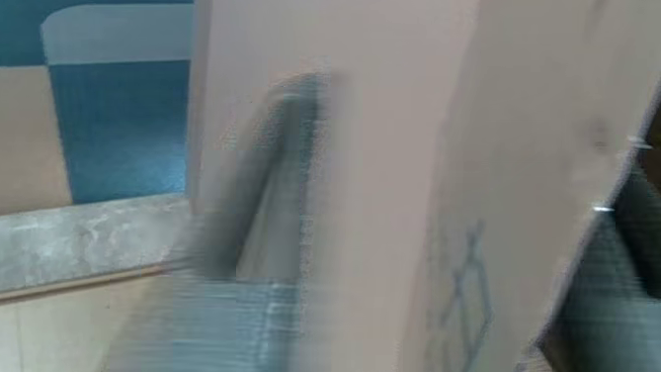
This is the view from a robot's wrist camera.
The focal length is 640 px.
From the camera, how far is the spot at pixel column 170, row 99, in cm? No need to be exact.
178
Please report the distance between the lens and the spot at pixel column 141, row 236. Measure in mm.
1354
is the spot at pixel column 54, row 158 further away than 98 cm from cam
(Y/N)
Y
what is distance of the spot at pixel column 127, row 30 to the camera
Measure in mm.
2074
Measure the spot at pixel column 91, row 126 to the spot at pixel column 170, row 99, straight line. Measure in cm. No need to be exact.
23
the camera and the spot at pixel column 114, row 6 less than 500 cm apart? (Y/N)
Y
